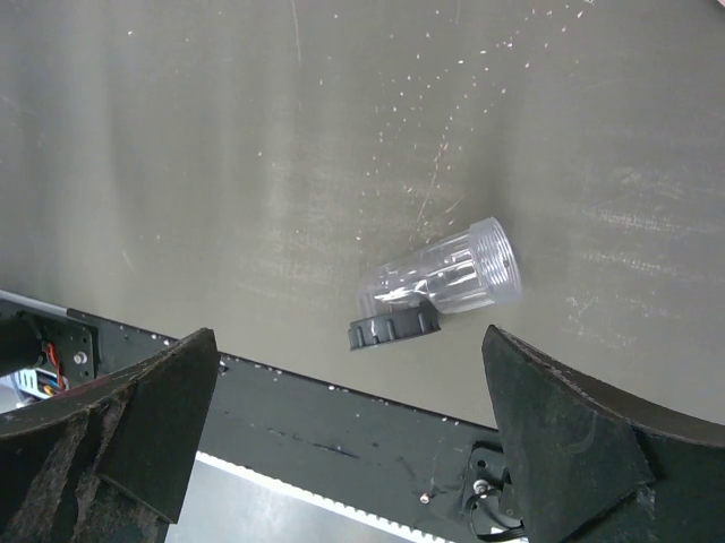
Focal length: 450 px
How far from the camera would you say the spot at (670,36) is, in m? 0.265 meters
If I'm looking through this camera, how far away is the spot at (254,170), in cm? 38.1 centimeters
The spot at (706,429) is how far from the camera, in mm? 71 millimeters
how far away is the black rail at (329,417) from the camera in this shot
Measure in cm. 40.4 centimeters
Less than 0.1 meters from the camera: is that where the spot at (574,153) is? no
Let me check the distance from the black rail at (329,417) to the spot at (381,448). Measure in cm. 5.4 centimeters
